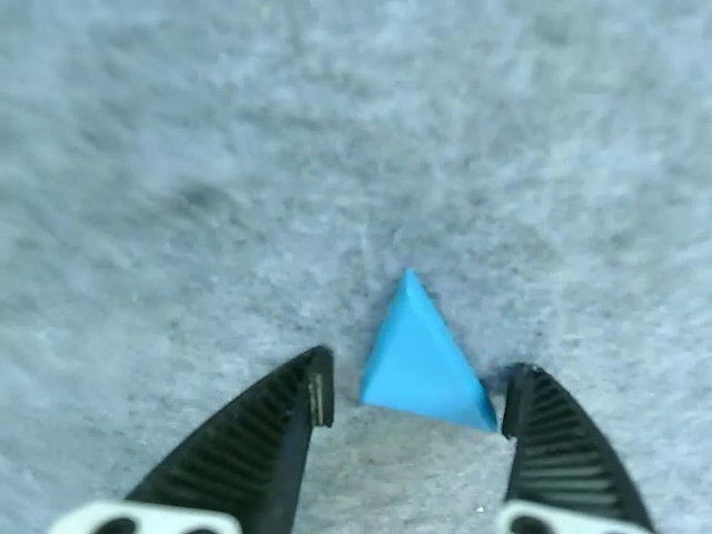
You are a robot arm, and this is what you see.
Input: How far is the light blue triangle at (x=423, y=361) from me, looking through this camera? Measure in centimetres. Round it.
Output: The distance between the lens and the light blue triangle at (x=423, y=361) is 10 cm.
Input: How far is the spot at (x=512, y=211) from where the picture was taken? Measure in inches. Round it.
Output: The spot at (x=512, y=211) sits 4 in from the camera.
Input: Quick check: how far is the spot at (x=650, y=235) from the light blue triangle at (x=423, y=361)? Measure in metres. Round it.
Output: The real-world distance between the spot at (x=650, y=235) and the light blue triangle at (x=423, y=361) is approximately 0.05 m.
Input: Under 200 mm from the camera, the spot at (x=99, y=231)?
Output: yes
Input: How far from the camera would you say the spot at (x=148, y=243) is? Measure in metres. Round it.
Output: The camera is separated from the spot at (x=148, y=243) by 0.10 m.
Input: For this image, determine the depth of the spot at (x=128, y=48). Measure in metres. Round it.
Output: Seen from the camera, the spot at (x=128, y=48) lies at a depth of 0.08 m.
